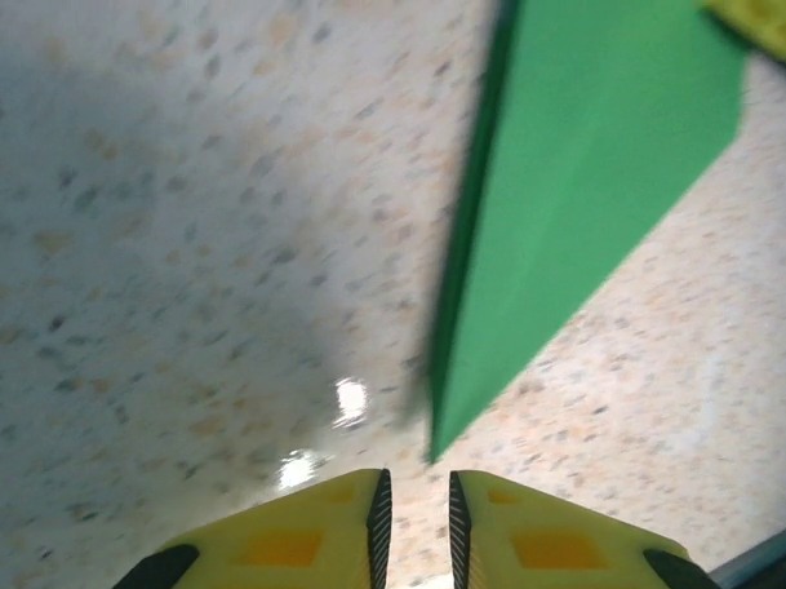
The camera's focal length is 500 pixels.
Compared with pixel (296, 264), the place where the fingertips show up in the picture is lower.
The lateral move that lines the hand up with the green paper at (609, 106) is 2 inches right.
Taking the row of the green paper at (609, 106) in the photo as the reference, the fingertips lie below it.
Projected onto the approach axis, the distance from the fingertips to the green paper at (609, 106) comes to 3 inches.
